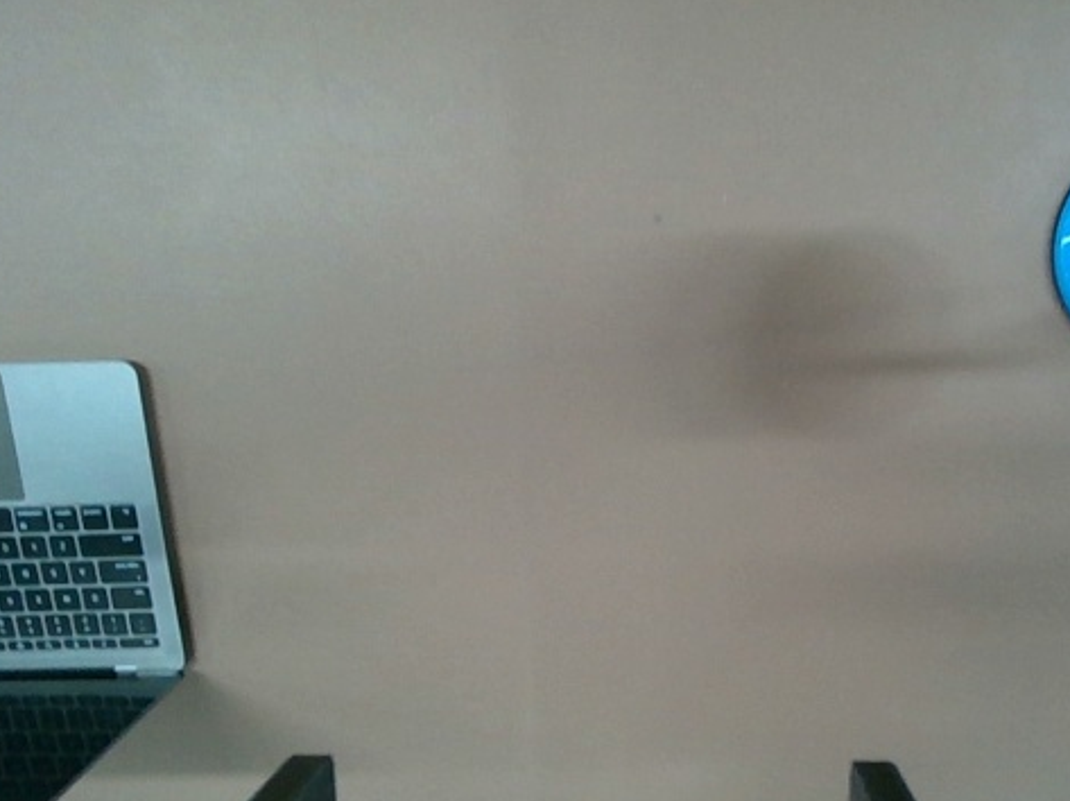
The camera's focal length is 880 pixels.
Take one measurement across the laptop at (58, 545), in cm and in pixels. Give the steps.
Real size ≈ 25.7 cm
Edge pixels: (58, 363), (58, 795)
Size in pixels = 795 − 363 = 432 px
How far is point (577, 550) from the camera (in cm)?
57.8
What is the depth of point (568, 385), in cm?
55.5
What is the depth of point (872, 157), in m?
0.53
